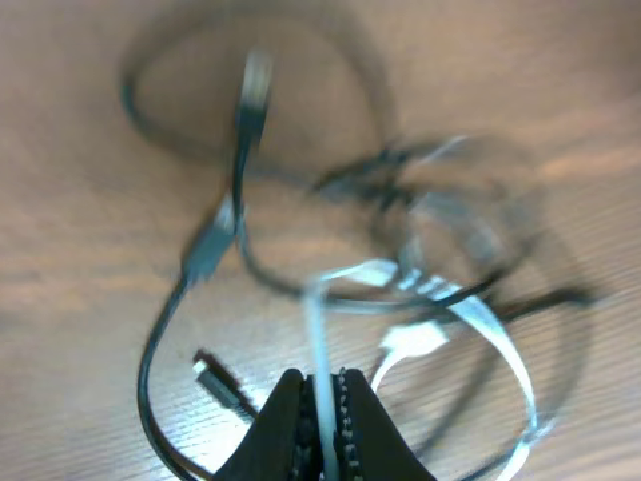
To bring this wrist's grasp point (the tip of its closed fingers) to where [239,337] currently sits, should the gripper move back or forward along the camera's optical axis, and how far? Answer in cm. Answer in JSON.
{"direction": "forward", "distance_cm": 12.5}

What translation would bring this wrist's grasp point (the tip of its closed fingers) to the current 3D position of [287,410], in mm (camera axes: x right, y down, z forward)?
(-5, -5, -22)

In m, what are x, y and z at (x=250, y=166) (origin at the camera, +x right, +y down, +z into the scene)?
(-0.036, -0.039, 0.226)

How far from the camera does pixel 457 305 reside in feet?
0.80

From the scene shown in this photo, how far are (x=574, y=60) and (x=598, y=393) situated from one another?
20.6cm

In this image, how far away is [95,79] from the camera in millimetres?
215

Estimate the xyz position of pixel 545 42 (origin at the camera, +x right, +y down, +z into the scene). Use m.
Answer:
(0.140, -0.123, 0.266)

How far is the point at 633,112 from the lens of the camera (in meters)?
0.28

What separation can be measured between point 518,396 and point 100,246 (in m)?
0.24

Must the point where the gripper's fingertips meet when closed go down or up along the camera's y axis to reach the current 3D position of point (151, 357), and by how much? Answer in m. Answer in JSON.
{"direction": "down", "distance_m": 0.023}

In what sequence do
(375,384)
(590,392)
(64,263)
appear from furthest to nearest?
(590,392), (375,384), (64,263)

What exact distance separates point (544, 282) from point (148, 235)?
22.3cm

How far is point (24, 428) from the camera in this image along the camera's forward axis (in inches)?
7.84

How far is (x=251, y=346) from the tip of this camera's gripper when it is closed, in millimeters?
132

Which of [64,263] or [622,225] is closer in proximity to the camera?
[64,263]

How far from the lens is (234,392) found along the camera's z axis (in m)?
0.22

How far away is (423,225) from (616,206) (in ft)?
0.43

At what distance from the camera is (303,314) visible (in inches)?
8.93

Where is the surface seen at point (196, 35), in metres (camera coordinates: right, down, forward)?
(-0.064, -0.107, 0.225)

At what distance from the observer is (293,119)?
0.23 m

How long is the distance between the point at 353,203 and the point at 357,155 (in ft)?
0.09

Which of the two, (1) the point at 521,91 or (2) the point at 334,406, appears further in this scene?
(1) the point at 521,91

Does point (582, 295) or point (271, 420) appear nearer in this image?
point (271, 420)

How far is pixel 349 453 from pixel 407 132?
0.21 m

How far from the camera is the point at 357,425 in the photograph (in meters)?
0.07

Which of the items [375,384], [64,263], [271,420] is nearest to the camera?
[271,420]

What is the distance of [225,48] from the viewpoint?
22.8 cm
